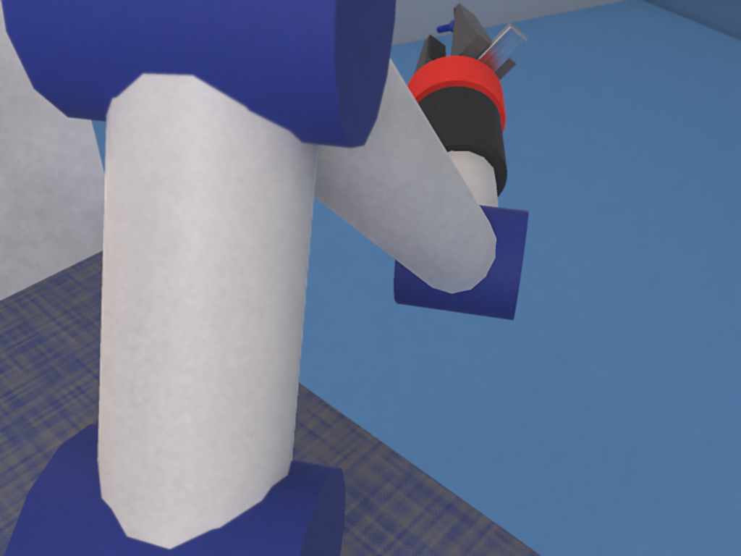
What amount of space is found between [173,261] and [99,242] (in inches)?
19.39

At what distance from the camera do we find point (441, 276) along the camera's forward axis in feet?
1.220

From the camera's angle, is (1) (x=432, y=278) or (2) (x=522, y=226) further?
(2) (x=522, y=226)

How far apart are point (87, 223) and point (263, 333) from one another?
479 millimetres

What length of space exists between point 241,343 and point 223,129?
0.152 feet

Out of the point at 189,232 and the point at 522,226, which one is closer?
the point at 189,232

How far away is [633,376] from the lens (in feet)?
5.736

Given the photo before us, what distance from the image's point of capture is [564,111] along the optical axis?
2.854m

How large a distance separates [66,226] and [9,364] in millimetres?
122

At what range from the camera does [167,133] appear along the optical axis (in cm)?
15.4

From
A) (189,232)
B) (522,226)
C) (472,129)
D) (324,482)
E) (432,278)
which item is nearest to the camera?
(189,232)

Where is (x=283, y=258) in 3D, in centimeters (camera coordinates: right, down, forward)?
(-2.0, -0.4, 16.8)

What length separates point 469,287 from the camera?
0.406 meters

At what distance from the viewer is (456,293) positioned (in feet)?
1.361

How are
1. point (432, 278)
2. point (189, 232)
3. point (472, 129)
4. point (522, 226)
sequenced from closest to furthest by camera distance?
point (189, 232)
point (432, 278)
point (522, 226)
point (472, 129)

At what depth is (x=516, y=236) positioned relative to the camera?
0.406 meters

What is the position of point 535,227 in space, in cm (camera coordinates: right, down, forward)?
(49.1, -14.9, 223.4)

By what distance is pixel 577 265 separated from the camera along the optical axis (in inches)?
82.19

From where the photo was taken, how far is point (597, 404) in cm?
168.1

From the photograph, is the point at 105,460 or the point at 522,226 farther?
the point at 522,226

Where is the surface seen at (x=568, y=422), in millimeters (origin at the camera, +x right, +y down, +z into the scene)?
(431, 314, 1639)

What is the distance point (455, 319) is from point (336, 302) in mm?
311

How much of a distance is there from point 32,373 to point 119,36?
420mm
